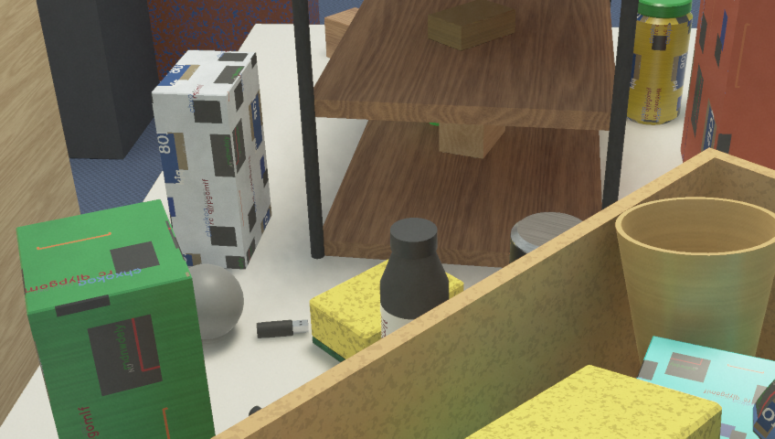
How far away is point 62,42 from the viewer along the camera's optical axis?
95.20 inches

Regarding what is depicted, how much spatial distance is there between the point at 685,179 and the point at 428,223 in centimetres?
16.2

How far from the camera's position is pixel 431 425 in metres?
0.515

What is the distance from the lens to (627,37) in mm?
713

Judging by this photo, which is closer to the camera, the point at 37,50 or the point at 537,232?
the point at 537,232

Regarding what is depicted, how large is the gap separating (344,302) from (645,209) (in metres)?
0.246

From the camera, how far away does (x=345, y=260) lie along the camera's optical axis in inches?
33.52

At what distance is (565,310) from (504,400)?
6.1 cm

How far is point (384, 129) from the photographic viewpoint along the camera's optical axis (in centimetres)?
103.8

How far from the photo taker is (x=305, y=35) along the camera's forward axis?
0.754 metres

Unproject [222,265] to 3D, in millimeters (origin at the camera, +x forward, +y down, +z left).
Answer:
(843, 39, 139)

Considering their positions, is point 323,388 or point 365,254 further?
point 365,254

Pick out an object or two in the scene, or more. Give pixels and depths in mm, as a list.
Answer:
- plug (281, 328): 753 mm
- jar (659, 60): 1023 mm

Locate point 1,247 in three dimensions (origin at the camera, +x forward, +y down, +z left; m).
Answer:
(1.327, 0.037, 0.513)

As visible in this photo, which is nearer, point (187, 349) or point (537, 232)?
point (187, 349)

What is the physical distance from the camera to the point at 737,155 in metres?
0.799

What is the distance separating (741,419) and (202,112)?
1.531 ft

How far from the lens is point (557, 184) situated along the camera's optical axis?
926 mm
